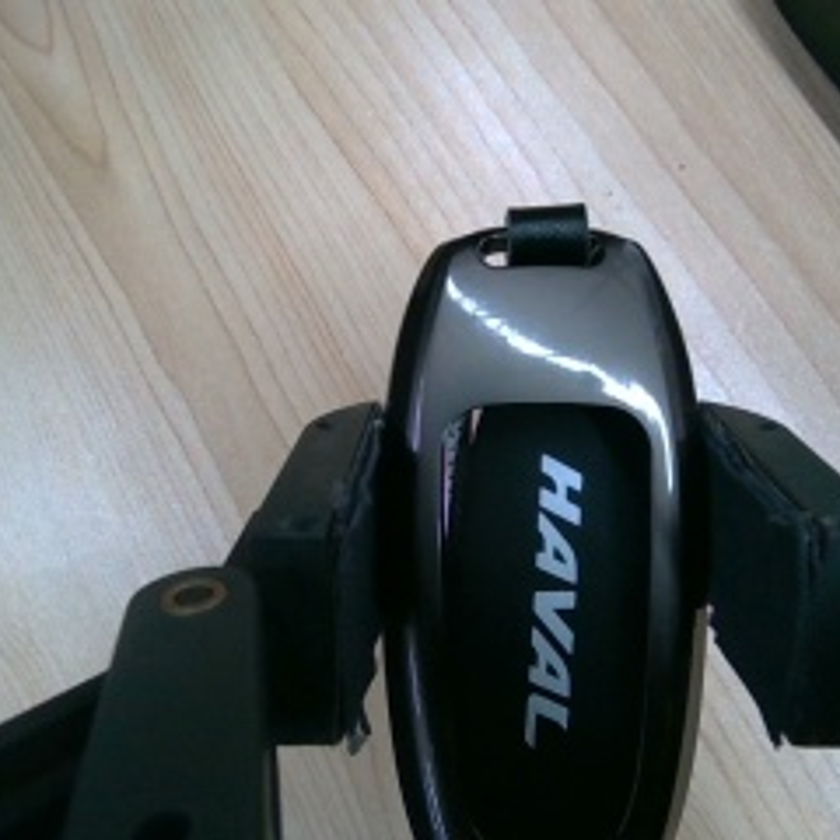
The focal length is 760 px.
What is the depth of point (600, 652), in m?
0.085
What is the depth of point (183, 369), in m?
0.189
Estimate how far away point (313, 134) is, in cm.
19.5
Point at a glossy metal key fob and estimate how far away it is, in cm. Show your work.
Position in the image: (544, 600)
Endpoints: (390, 521), (680, 521)
Span in pixels = 680 - 390 = 290 px
Actual span ≈ 3.3 cm
Distance = focal length * actual span / span in pixels = 760 * 3.3 / 290 = 8.6 cm
